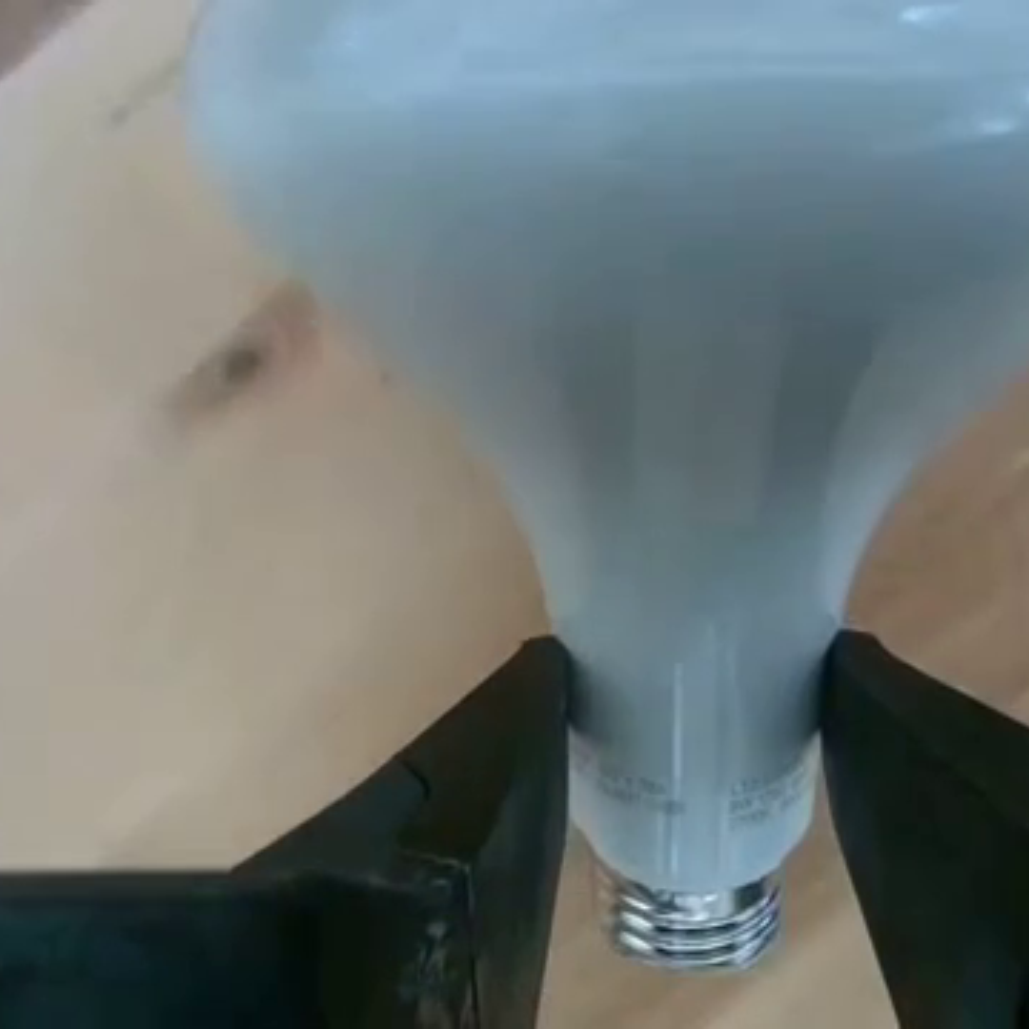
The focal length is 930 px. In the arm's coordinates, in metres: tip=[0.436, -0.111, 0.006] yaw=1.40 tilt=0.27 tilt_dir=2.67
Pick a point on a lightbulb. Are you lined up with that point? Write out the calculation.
Lightbulb: pixel (707, 230)
Where the gripper would land: (690, 686)
Gap right in the picture: about -0.005 m
Gap up in the picture: about 0.045 m
Picture right, in the arm's axes = (cos(yaw), sin(yaw)) = (cos(1.40), sin(1.40)) = (0.170, 0.985)
Picture up, in the arm's axes = (-sin(yaw), cos(yaw)) = (-0.985, 0.170)
Move = gap right * picture right + gap up * picture up = -0.005 * (0.170, 0.985) + 0.045 * (-0.985, 0.170) = (-0.045, 0.003) m
Goal = tip + move = (0.436, -0.111) + (-0.045, 0.003) = (0.391, -0.108) m
Length of the move = sqrt((-0.045)^2 + 0.003^2) = 0.045 m
Lined up (within 0.02 m)? 0.045 >= 0.02, so no
